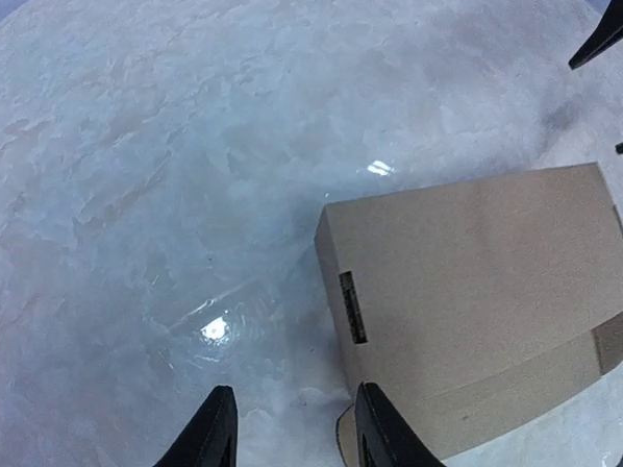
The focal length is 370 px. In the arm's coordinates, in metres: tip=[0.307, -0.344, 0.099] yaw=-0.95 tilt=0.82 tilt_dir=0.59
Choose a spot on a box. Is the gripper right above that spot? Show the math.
Box: pixel (475, 292)
Spot straight below the gripper: (290, 378)
Error right in the image ≈ 0.081 m
Error up in the image ≈ 0.033 m
Image right, in the arm's axes = (cos(yaw), sin(yaw)) = (cos(-0.95), sin(-0.95)) = (0.582, -0.813)
Image up, in the arm's axes = (-sin(yaw), cos(yaw)) = (0.813, 0.582)
Move = error right * image right + error up * image up = 0.081 * (0.582, -0.813) + 0.033 * (0.813, 0.582) = (0.074, -0.047) m
Goal = tip + move = (0.307, -0.344) + (0.074, -0.047) = (0.381, -0.391) m
Distance to move = sqrt(0.074^2 + (-0.047)^2) = 0.088 m
Lined up (within 0.02 m)? 0.088 >= 0.02, so no
